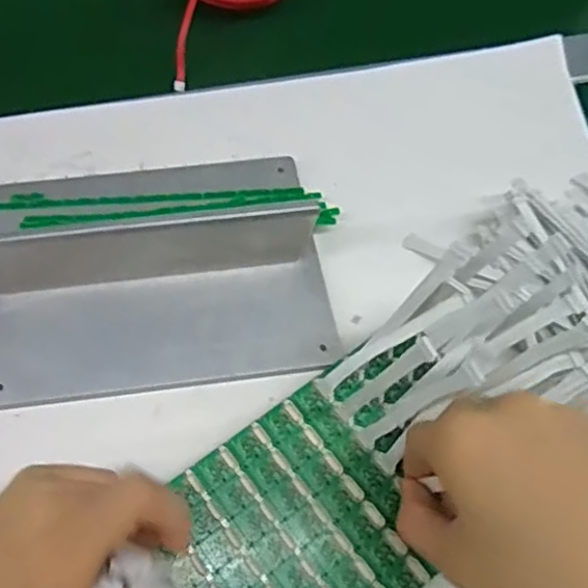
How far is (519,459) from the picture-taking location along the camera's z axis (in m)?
0.254

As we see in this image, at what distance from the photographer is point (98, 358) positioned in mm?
343

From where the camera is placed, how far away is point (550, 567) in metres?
0.244

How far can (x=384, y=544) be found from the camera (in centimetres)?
33.0

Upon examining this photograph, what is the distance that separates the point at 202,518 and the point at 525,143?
1.085 ft

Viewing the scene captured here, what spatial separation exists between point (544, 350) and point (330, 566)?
0.143 meters

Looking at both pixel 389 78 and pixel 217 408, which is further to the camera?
pixel 389 78

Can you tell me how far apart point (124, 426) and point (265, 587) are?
0.108 meters

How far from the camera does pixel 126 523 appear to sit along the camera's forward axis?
22.5cm

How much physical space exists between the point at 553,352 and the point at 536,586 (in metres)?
0.116

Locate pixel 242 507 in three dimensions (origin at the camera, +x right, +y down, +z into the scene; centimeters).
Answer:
(-2.7, 10.7, 31.9)

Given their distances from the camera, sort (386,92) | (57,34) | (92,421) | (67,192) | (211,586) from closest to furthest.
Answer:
(211,586) → (92,421) → (67,192) → (386,92) → (57,34)

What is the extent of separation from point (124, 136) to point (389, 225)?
0.176m

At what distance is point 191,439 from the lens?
339mm

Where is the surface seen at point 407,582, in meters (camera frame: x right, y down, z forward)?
(0.052, 0.141, 0.324)

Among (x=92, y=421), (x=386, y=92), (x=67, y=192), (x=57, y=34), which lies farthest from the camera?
(x=57, y=34)

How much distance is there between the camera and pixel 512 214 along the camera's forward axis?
41.3 cm

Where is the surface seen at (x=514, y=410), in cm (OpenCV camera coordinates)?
(8.2, 4.6, 27.2)

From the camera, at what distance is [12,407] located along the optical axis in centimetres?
32.0

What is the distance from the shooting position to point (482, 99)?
18.91 inches

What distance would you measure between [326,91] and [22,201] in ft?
0.686

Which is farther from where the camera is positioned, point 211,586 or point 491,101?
point 491,101

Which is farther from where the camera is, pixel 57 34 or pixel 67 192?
pixel 57 34
